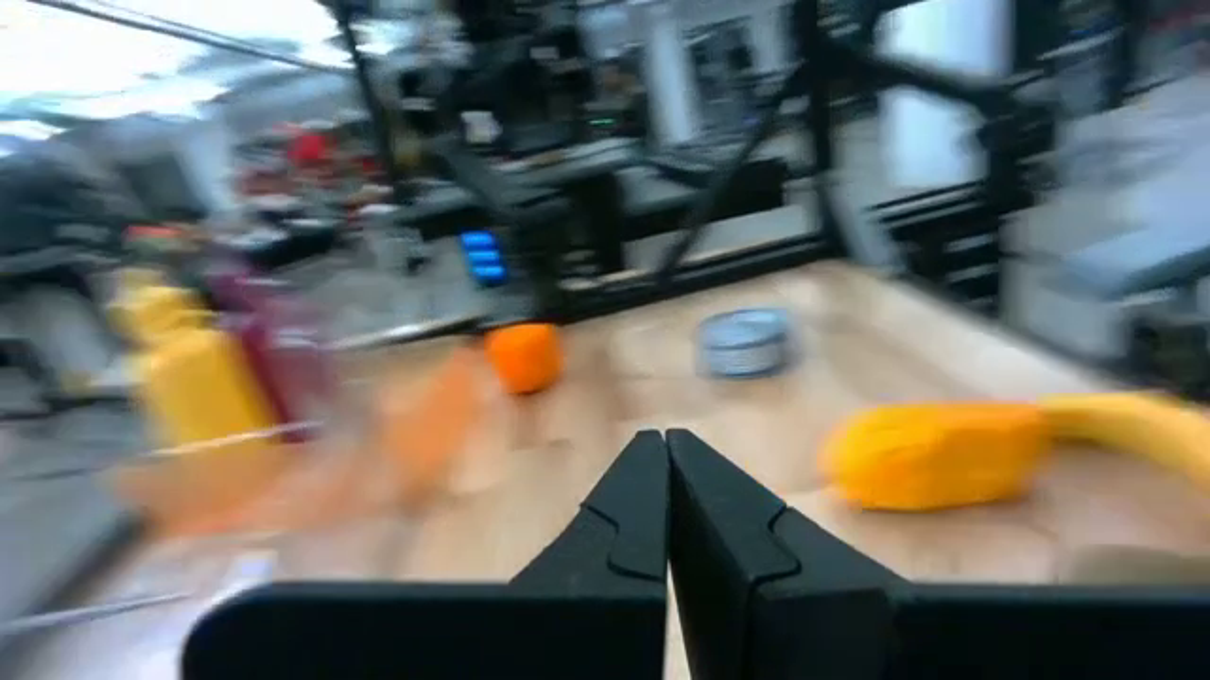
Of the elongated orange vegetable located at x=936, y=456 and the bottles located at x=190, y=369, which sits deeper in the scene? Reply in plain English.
the bottles
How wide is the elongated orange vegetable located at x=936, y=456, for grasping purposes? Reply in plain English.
About 5.4 cm, judging by the image.
